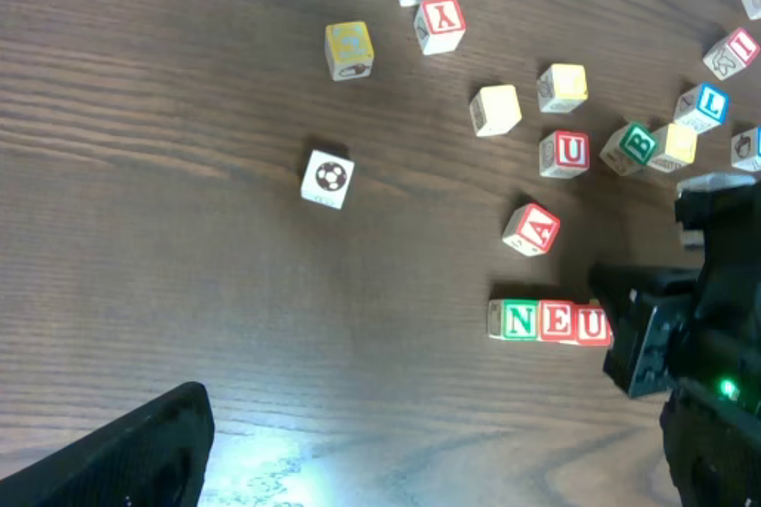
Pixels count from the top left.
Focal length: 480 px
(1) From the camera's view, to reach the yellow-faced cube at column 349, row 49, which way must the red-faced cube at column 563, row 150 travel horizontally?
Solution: left
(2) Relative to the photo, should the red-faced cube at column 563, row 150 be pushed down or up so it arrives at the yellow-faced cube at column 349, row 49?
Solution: up
